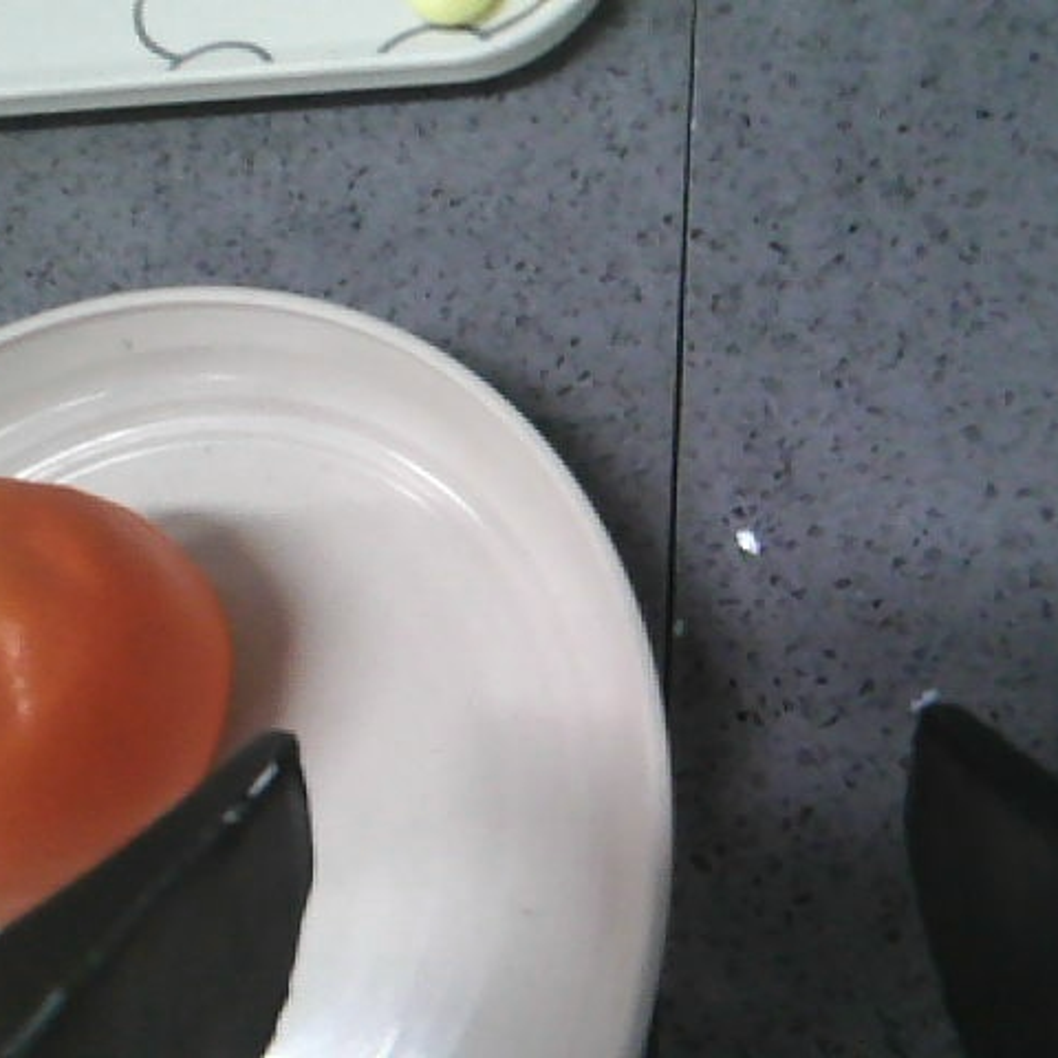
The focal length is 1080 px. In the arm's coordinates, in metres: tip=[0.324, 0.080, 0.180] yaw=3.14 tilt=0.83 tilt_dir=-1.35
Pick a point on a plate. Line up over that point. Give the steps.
Plate: at (417, 574)
Going straight down, the gripper lands at: (721, 871)
Error right in the picture ≈ -0.049 m
Error up in the picture ≈ 0.050 m
Picture right, in the arm's axes = (cos(yaw), sin(yaw)) = (cos(3.14), sin(3.14)) = (-1.000, 0.002)
Picture up, in the arm's axes = (-sin(yaw), cos(yaw)) = (-0.002, -1.000)
Move = error right × picture right + error up × picture up = -0.049 × (-1.000, 0.002) + 0.050 × (-0.002, -1.000) = (0.049, -0.050) m
Target = tip + move = (0.324, 0.080) + (0.049, -0.050) = (0.373, 0.030) m
Length of the move = √(0.049² + (-0.050)²) = 0.070 m
Lined up to begin with (within 0.02 m)? 0.070 ≥ 0.02, so no
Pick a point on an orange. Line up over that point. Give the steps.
Orange: at (65, 638)
Going straight down, the gripper lands at: (721, 871)
Error right in the picture ≈ -0.081 m
Error up in the picture ≈ 0.028 m
Picture right, in the arm's axes = (cos(yaw), sin(yaw)) = (cos(3.14), sin(3.14)) = (-1.000, 0.002)
Picture up, in the arm's axes = (-sin(yaw), cos(yaw)) = (-0.002, -1.000)
Move = error right × picture right + error up × picture up = -0.081 × (-1.000, 0.002) + 0.028 × (-0.002, -1.000) = (0.081, -0.028) m
Target = tip + move = (0.324, 0.080) + (0.081, -0.028) = (0.405, 0.052) m
Length of the move = √(0.081² + (-0.028)²) = 0.086 m
Lined up to begin with (within 0.02 m)? 0.086 ≥ 0.02, so no
